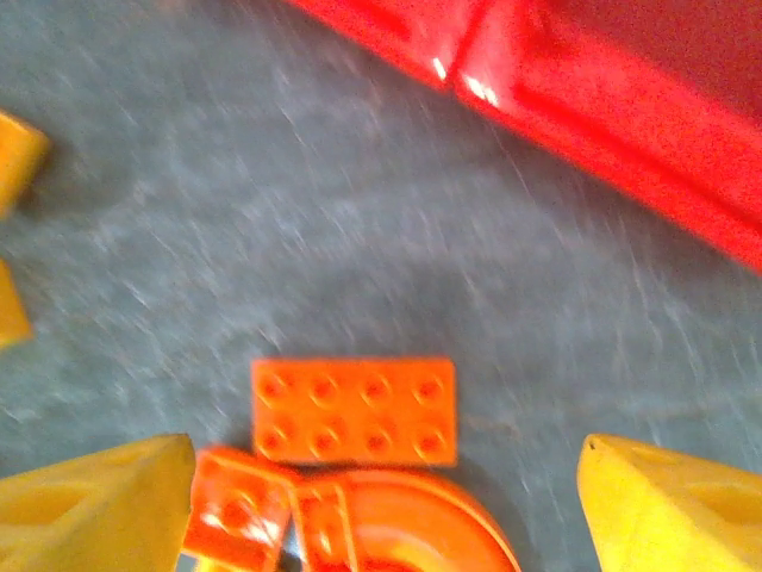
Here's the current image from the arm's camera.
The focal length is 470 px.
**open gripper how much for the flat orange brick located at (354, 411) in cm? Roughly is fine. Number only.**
3

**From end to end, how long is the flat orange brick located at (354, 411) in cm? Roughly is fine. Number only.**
6

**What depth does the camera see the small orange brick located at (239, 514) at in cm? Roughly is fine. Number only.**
14

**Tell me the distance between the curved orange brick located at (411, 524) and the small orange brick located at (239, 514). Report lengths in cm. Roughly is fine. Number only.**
5

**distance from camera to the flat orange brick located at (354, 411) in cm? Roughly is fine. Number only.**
14

